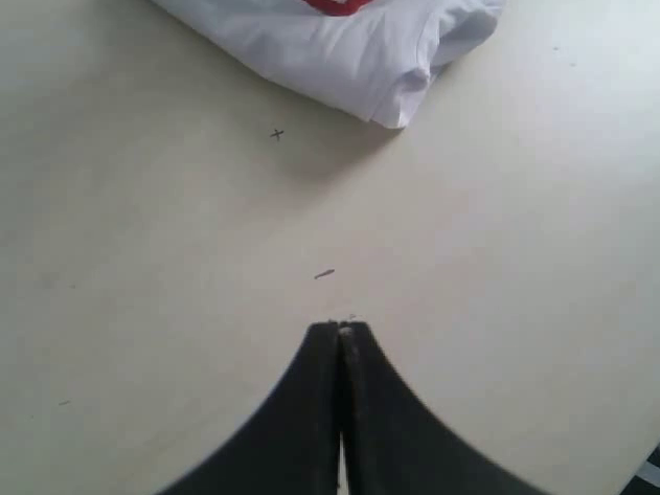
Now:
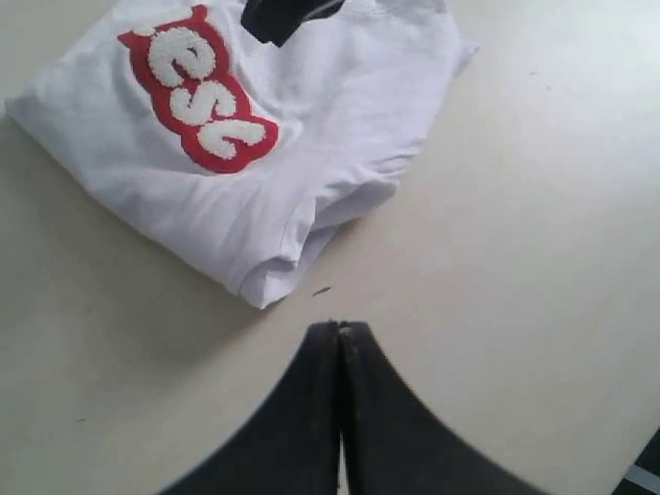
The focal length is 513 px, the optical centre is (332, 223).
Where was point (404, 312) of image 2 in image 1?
[412, 300]
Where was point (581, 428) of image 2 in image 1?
[591, 427]
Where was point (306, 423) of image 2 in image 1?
on the gripper
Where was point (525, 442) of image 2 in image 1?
[533, 439]
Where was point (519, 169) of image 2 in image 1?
[538, 152]
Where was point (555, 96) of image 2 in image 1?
[579, 76]
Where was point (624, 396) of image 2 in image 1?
[638, 394]
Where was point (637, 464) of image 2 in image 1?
[647, 464]
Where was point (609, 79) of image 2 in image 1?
[635, 59]
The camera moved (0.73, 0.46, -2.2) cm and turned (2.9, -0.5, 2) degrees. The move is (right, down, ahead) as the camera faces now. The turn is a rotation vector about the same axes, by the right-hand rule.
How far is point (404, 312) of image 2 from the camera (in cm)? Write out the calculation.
Same point in image 1: (412, 300)
Lens distortion: small
Without the rotation = (412, 300) rotated by (-2.9, 0.5, -2) degrees = (420, 324)
Shift in x = 420 − 404 = 16 px
Pixels from centre = 420 − 332 = 88 px
Depth = (focal length × move right − pixels from centre × move ahead) ÷ shift = (513 × 0.73 − 88 × (-2.2)) ÷ 16 = (374.49 − (-193.6)) ÷ 16 = 568.09 ÷ 16 = 35.5 cm
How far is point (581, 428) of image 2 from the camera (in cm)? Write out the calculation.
Same point in image 1: (591, 427)
Lens distortion: small
Without the rotation = (591, 427) rotated by (-2.9, 0.5, -2) degrees = (610, 449)
Shift in x = 610 − 581 = 29 px
Pixels from centre = 610 − 332 = 278 px
Depth = (focal length × move right − pixels from centre × move ahead) ÷ shift = (513 × 0.73 − 278 × (-2.2)) ÷ 29 = (374.49 − (-611.6)) ÷ 29 = 986.09 ÷ 29 = 34.0 cm
